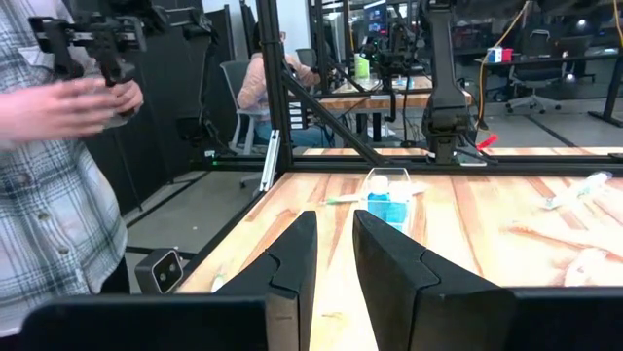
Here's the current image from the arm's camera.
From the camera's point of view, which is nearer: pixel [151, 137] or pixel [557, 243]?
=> pixel [557, 243]
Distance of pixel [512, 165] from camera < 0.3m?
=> no
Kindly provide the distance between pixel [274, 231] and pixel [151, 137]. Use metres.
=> approx. 2.68m
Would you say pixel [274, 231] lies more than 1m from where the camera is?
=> no
